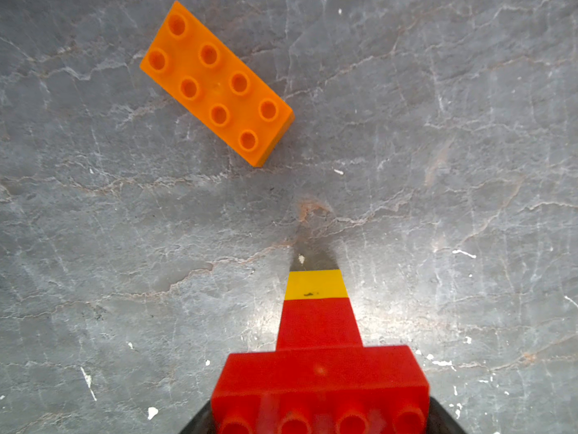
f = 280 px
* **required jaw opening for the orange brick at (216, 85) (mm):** 32
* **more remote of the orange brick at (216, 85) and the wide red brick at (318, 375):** orange brick
